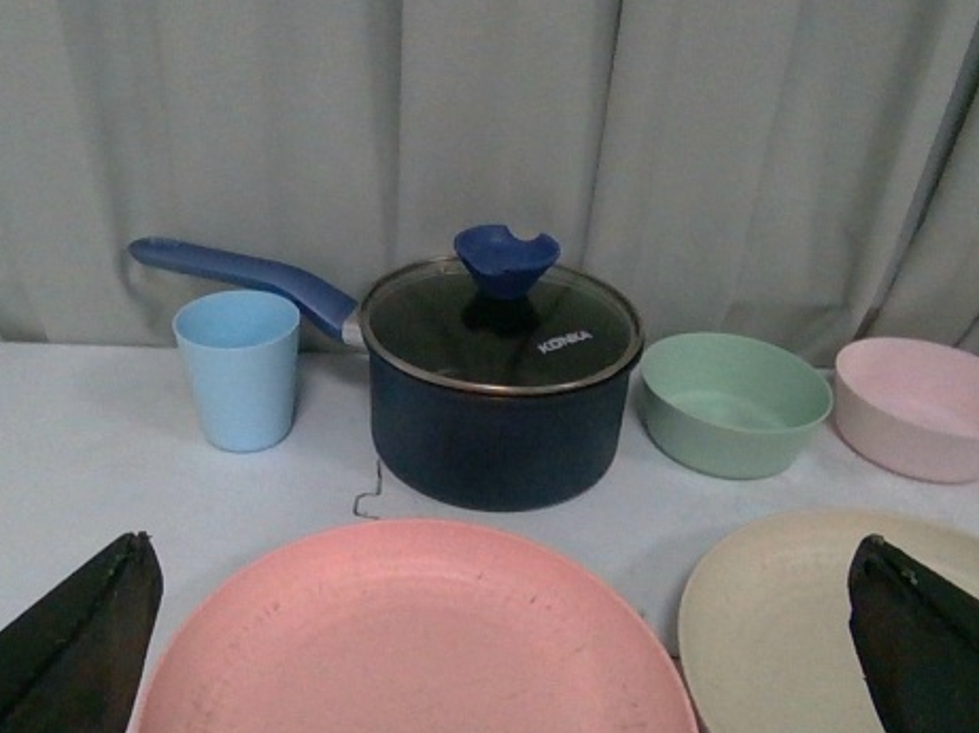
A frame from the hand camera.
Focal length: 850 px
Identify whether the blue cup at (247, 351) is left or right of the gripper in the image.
left
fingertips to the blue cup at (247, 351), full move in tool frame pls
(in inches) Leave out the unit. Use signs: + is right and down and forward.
-4.0, 6.7, 13.8
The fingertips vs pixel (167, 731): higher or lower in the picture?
higher
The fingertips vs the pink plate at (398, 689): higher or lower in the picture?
higher
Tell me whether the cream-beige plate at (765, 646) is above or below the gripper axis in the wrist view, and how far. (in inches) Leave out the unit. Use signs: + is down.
9.9
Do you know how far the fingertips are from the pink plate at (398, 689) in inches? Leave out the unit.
12.3
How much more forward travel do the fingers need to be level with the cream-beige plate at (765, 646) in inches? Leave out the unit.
8.1
